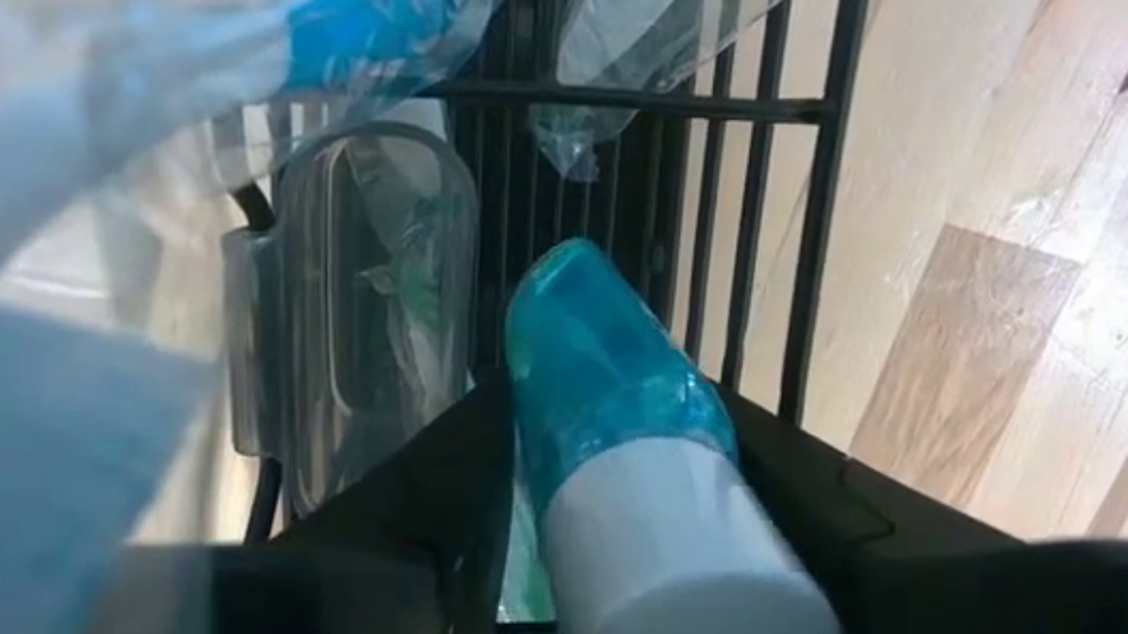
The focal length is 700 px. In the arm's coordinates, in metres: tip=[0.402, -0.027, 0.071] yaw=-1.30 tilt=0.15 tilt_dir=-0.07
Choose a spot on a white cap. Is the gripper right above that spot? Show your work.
White cap: pixel (630, 446)
Where the gripper would land: (601, 399)
Offset right in the image: about -0.002 m
Offset up in the image: about 0.009 m, ignoring height (the point only appears below the landing spot because of the viewpoint)
Image right, in the arm's axes = (cos(yaw), sin(yaw)) = (cos(-1.30), sin(-1.30)) = (0.267, -0.964)
Image up, in the arm's axes = (-sin(yaw), cos(yaw)) = (0.964, 0.267)
Move = offset right * image right + offset up * image up = -0.002 * (0.267, -0.964) + 0.009 * (0.964, 0.267) = (0.008, 0.004) m
New position = tip + move = (0.402, -0.027) + (0.008, 0.004) = (0.410, -0.023) m
Distance to move = sqrt(0.008^2 + 0.004^2) = 0.009 m
Lined up (within 0.02 m)? 0.009 < 0.02, so yes
